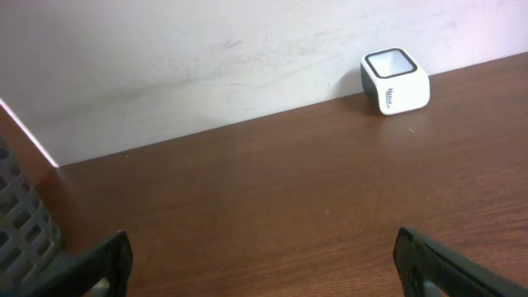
<question>Say whether the arm needs to shift left or right to align with the grey basket at (30, 232).</question>
<answer>left</answer>
<question>Suppose you drive the end effector forward by 22 cm. Would you still come up short of the grey basket at (30, 232)?</question>
<answer>no</answer>
